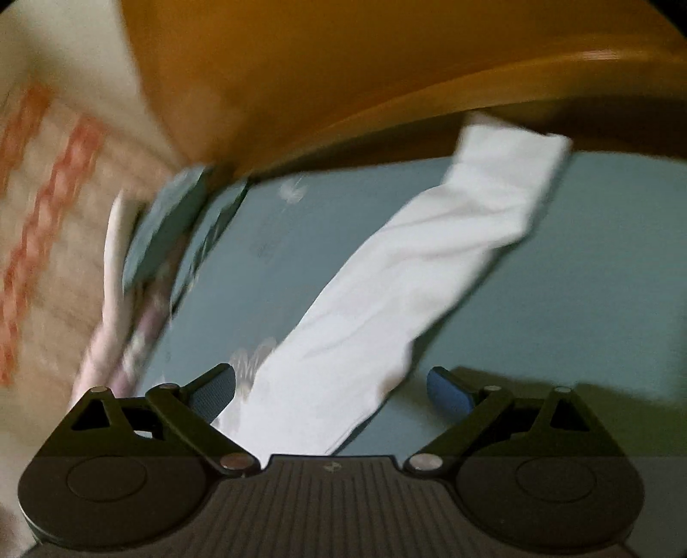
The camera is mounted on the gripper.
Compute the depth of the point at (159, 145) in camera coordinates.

approximately 186 centimeters

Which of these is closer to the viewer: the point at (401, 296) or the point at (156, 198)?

the point at (401, 296)

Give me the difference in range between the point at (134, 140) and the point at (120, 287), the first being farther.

approximately 96 centimeters

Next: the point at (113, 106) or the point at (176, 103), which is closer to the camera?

the point at (176, 103)

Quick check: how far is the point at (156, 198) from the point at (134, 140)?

approximately 155 centimeters

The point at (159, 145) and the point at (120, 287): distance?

approximately 163 centimeters

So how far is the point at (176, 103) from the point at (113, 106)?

approximately 170 centimeters

